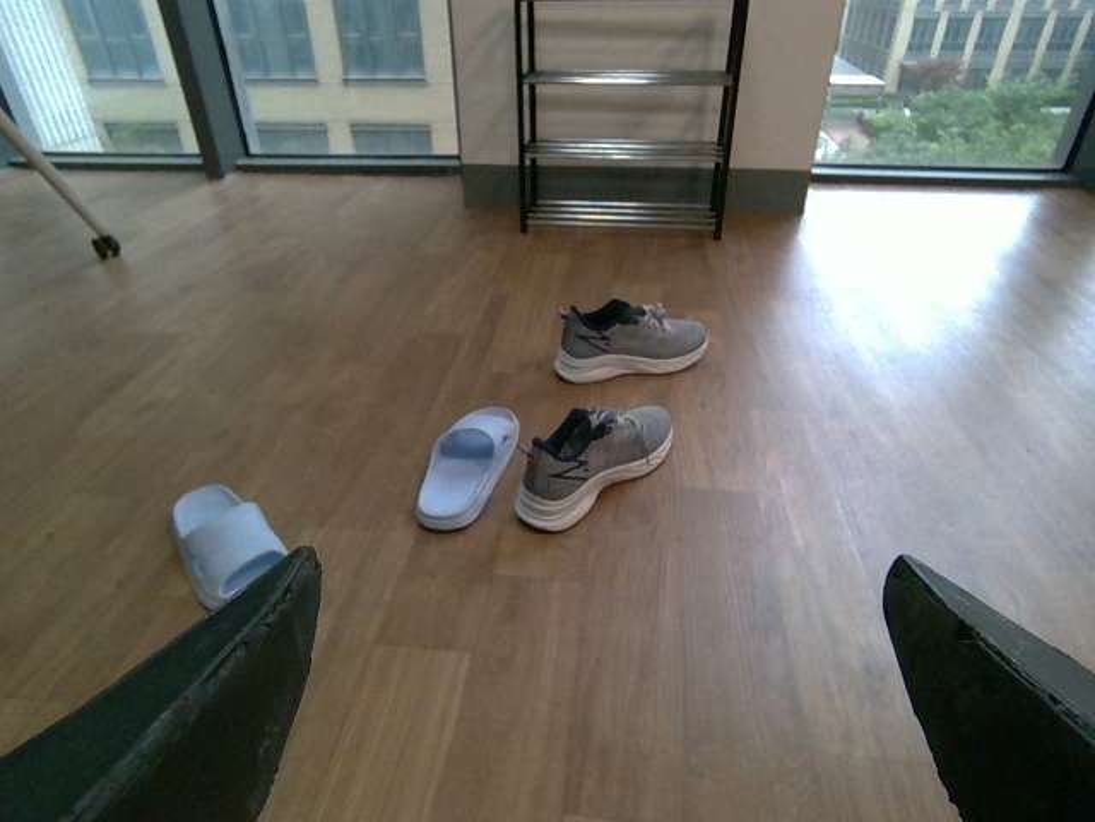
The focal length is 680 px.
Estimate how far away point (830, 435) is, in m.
1.012
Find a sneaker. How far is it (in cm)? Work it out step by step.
Position in the image: (603, 446)
Edges: (564, 421), (606, 483)
Apparent span = sqrt((606 - 564)^2 + (483 - 421)^2) = 75 px
Actual span ≈ 9.7 cm
Depth = focal length * actual span / apparent span = 680 * 9.7 / 75 = 87.9 cm
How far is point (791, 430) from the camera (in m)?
1.025
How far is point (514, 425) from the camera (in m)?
1.002
